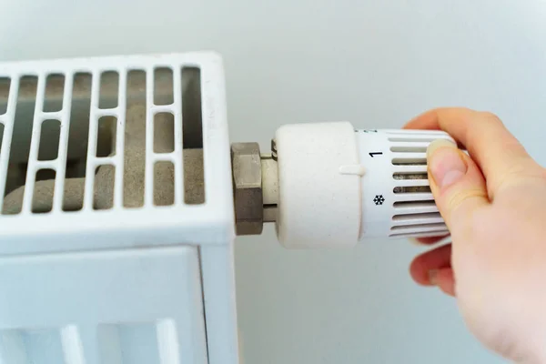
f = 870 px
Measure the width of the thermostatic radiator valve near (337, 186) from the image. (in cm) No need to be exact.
approx. 5 centimetres
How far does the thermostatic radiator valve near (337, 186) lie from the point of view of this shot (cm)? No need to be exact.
approx. 34 centimetres
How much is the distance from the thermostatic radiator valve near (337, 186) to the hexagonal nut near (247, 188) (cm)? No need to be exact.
approx. 4 centimetres
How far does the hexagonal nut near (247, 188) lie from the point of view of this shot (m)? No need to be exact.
approx. 0.34 metres
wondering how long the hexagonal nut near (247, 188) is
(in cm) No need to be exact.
approx. 4 centimetres
